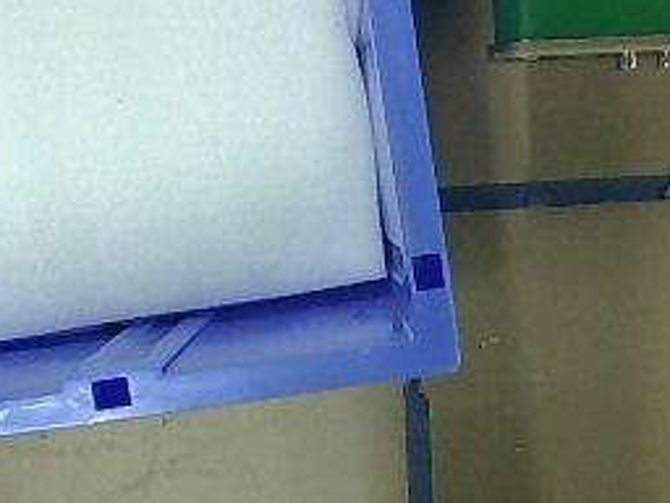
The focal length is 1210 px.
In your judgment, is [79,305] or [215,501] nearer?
[79,305]

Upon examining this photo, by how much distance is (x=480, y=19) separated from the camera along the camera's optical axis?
1.566 feet

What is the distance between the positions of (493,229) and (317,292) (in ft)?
0.254

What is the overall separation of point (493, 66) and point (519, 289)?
8.8 cm

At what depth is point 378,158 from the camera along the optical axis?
17.01 inches

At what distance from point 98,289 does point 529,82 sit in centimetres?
18.5

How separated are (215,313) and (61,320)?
0.057 m

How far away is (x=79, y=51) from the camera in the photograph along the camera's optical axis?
44.4 centimetres

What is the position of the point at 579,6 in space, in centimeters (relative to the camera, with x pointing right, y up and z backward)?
(8.1, 8.0, -40.5)

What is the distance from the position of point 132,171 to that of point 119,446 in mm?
119

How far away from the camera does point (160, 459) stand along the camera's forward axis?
0.493 meters

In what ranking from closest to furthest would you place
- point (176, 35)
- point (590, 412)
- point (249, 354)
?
point (249, 354)
point (176, 35)
point (590, 412)

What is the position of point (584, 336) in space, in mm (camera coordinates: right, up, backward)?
(101, -34, -486)

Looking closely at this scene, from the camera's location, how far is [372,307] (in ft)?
1.401

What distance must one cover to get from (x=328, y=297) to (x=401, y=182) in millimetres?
111

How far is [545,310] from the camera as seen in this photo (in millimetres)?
485

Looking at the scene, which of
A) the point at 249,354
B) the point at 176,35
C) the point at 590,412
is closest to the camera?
the point at 249,354

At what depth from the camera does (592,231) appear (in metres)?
0.483

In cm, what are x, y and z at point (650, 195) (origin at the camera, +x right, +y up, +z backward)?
(12.5, 2.2, -48.1)

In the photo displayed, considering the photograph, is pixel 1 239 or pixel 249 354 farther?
pixel 1 239

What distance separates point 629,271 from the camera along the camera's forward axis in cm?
48.3

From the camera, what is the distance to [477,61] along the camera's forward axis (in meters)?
0.479

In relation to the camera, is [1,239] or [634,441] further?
[634,441]
